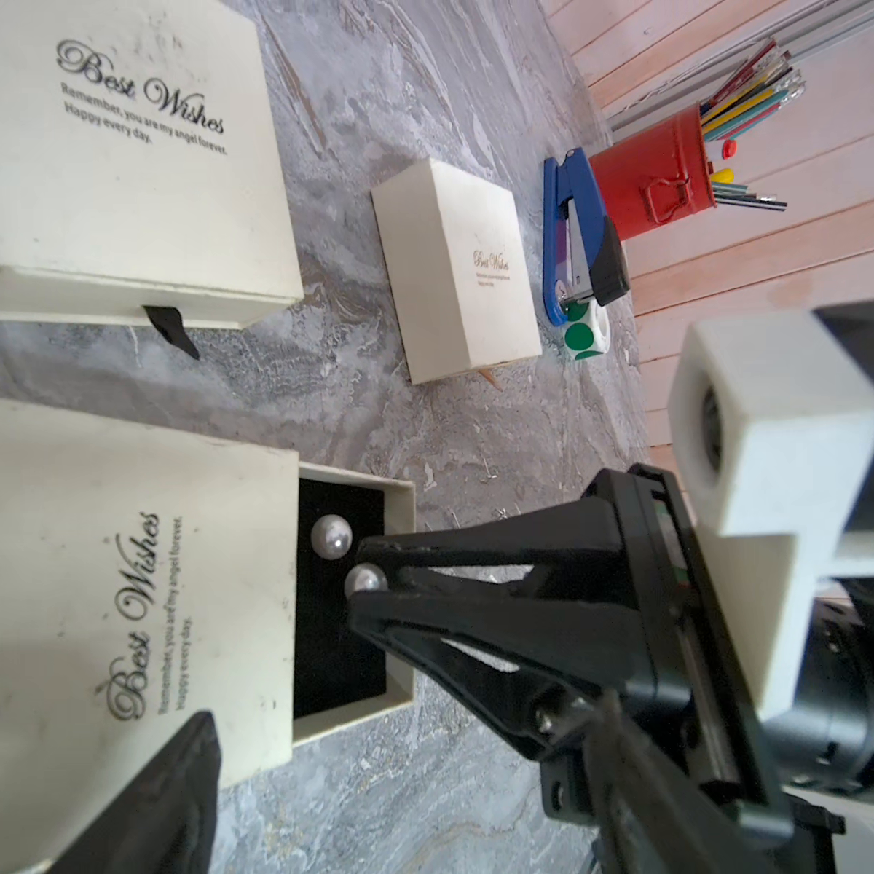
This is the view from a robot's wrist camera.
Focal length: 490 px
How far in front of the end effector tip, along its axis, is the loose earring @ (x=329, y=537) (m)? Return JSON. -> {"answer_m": 0.063}
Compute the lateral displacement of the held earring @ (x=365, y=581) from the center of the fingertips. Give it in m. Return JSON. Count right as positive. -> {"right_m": -0.012}
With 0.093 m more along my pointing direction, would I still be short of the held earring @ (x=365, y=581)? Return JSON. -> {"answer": false}
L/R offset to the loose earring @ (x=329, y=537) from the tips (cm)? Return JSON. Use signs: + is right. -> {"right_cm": -2.3}
